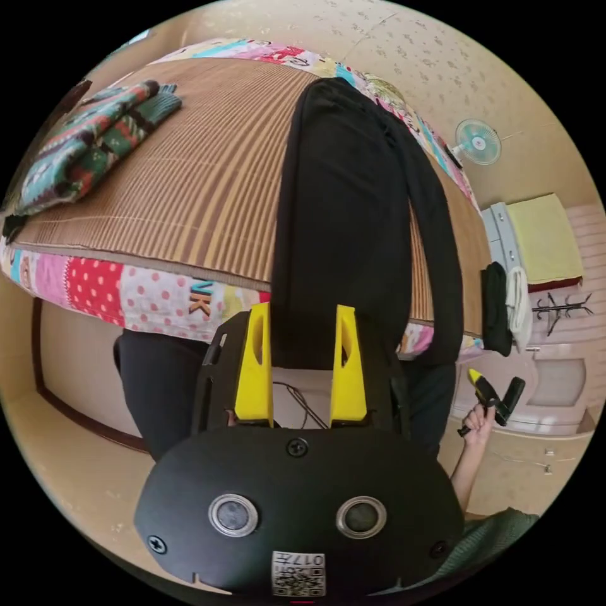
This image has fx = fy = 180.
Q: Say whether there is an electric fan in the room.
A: Yes, there is.
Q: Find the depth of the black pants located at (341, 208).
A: 23.7cm.
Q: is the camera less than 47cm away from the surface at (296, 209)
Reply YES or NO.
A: YES.
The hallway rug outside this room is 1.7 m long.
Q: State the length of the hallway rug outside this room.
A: 1.7 m
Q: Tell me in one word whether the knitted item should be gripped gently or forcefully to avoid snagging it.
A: Gently
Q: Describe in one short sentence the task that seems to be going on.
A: Someone is using hand-held grippers to fold clothes on a bed.
